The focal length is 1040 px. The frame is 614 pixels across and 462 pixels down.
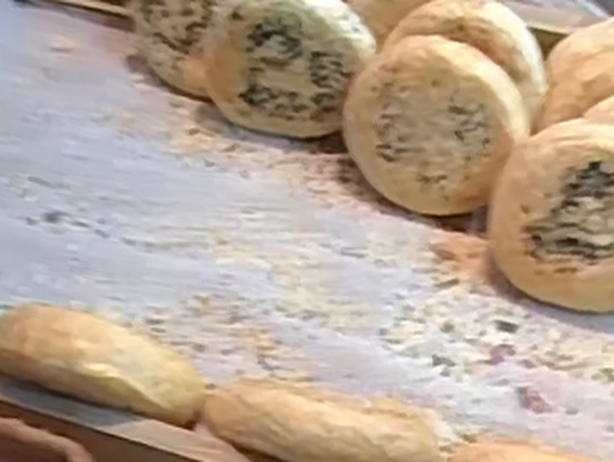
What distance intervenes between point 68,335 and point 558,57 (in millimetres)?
386

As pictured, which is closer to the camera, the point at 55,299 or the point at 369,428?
the point at 369,428

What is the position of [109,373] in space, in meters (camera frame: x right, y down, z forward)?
(-0.093, 0.067, 0.498)

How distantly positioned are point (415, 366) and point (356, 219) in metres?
0.125

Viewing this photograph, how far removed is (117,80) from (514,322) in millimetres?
372

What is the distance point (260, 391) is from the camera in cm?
49.4

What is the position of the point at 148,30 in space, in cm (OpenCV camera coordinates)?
(-12.3, -15.6, 81.0)

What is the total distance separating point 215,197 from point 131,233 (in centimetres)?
6.2

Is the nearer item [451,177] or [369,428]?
[369,428]

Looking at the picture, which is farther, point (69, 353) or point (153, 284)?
point (153, 284)

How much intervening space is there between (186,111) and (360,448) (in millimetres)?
382

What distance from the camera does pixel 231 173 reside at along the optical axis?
749 millimetres

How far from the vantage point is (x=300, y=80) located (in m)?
0.726

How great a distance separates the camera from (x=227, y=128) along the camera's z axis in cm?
77.4

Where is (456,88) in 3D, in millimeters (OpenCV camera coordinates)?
(94, -90, 652)

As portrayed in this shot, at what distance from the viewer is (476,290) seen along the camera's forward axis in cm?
66.5

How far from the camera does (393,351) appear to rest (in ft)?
2.077

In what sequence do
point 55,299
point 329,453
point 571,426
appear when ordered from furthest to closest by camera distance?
point 55,299 → point 571,426 → point 329,453

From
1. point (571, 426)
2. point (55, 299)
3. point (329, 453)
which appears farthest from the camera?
point (55, 299)

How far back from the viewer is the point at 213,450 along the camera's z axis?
19.48 inches

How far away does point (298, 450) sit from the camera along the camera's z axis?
47.8 cm

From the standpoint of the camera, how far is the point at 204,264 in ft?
2.247

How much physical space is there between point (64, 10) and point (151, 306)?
33.2 centimetres
